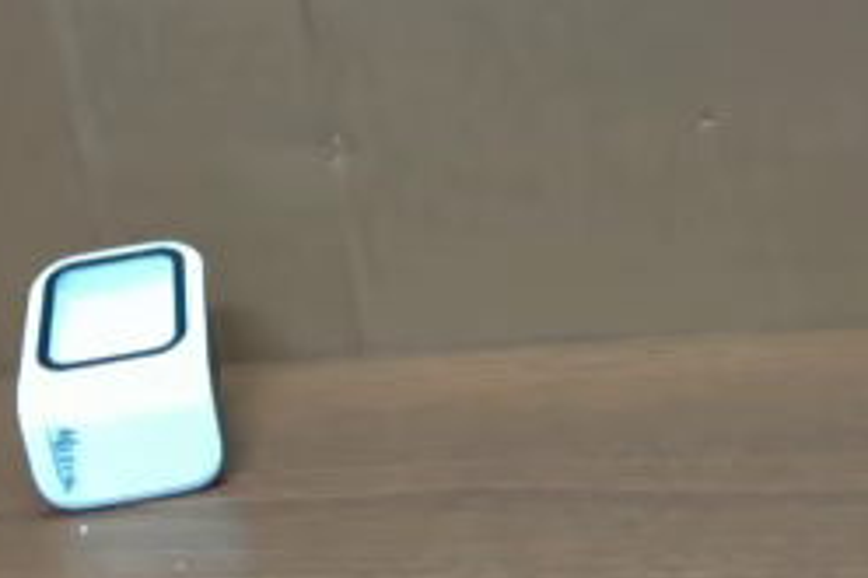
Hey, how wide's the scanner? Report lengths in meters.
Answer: 0.089
